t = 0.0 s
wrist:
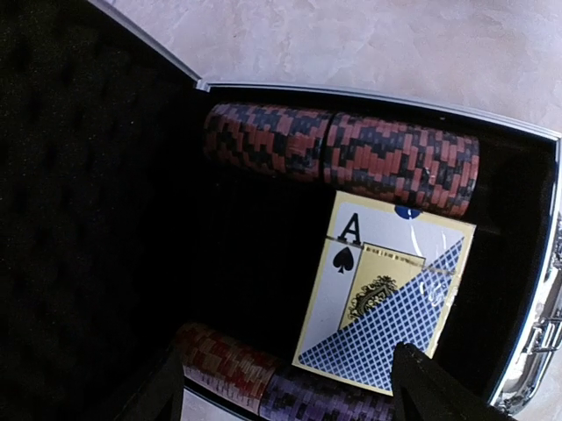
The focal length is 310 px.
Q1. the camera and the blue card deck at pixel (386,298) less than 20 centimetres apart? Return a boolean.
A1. True

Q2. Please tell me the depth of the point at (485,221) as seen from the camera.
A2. 13.3 centimetres

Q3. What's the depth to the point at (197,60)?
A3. 22.4 centimetres

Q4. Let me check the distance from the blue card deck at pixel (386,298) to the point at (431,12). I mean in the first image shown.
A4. 17.7 centimetres

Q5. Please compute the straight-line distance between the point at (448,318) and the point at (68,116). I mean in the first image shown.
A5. 20.5 centimetres

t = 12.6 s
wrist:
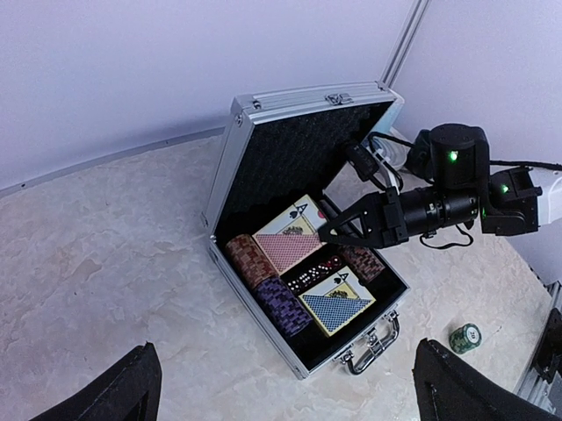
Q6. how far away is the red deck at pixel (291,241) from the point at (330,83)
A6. 49.2 centimetres

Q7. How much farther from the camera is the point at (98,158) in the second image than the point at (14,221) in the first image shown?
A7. 39.8 centimetres

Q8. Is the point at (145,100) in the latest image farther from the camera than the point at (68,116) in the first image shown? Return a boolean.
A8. True

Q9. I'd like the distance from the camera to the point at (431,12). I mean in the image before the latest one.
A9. 15.6 centimetres

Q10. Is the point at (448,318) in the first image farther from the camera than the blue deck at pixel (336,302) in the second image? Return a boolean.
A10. False

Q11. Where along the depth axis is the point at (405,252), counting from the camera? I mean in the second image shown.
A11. 49.9 centimetres

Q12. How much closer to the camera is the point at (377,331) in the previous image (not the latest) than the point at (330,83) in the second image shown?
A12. 58.9 centimetres

